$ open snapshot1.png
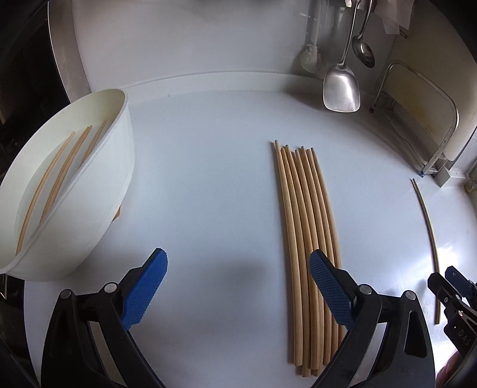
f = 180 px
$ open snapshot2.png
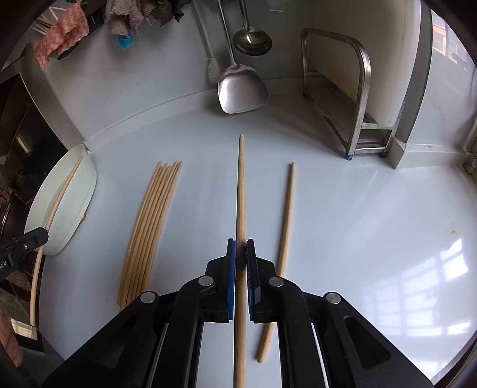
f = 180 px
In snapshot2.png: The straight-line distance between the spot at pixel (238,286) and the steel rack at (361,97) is 22.1 cm.
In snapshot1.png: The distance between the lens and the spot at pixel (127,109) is 13.8 cm.
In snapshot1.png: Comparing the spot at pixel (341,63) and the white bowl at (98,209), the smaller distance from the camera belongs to the white bowl at (98,209).
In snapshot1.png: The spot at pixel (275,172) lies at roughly 19.5 cm from the camera.
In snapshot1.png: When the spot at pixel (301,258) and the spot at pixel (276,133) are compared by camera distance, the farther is the spot at pixel (276,133).
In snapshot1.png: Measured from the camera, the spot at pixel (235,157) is 20.6 cm away.
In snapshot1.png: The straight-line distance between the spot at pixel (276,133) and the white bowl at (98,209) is 22.8 cm.
